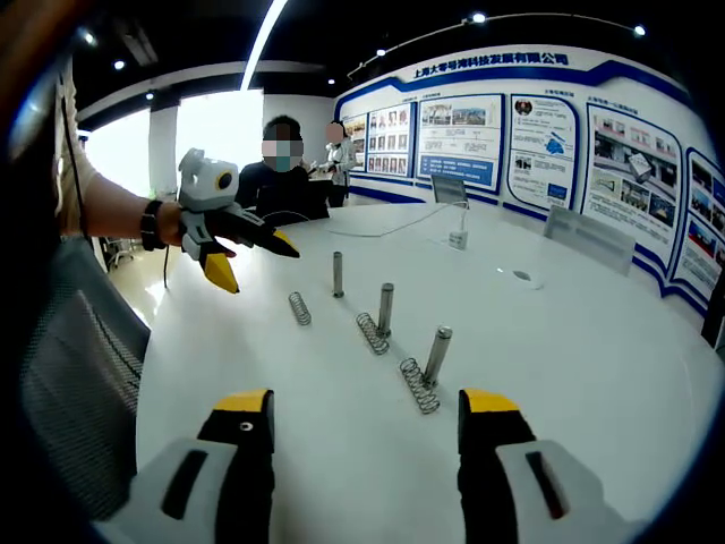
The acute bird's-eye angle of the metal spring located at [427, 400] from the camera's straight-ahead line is 13 deg.
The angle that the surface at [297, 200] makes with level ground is 72 deg.
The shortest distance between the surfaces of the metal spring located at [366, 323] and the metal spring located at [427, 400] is 2.1 cm.
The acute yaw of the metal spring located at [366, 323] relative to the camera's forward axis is 24 deg.
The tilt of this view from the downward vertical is 65 deg.
